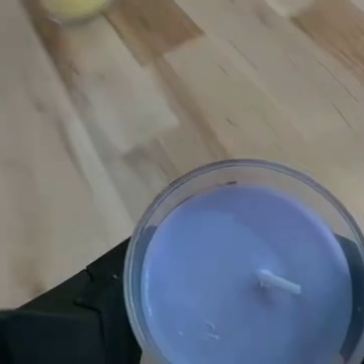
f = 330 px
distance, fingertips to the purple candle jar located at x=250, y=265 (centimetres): 3.8
